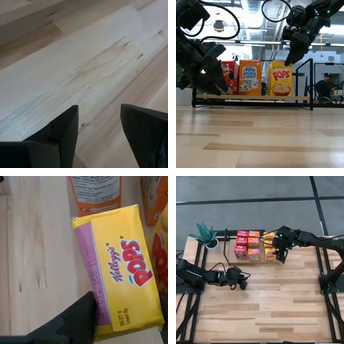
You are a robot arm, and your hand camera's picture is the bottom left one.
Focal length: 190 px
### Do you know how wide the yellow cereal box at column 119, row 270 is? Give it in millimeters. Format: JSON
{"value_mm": 33}

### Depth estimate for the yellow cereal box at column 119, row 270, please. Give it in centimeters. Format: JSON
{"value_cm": 9.4}

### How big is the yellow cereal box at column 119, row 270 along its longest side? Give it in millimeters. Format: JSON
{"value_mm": 63}

